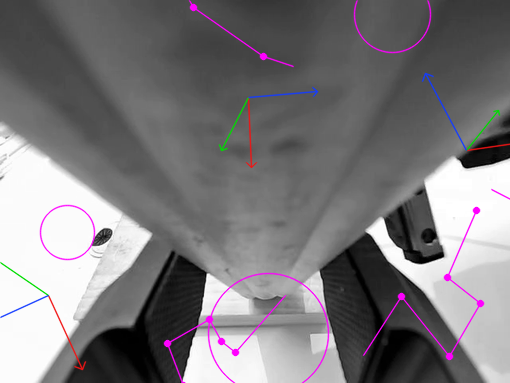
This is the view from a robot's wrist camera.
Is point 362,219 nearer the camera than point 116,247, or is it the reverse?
Point 362,219 is closest.
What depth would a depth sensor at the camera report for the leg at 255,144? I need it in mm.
Estimated at 39 millimetres.
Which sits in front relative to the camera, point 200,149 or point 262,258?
Point 200,149 is closer.
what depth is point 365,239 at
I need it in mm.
Roughly 71 millimetres from the viewpoint.
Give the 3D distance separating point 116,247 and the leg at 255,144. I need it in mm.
About 206 millimetres.
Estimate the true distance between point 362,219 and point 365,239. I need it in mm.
Somewhere around 19 millimetres.
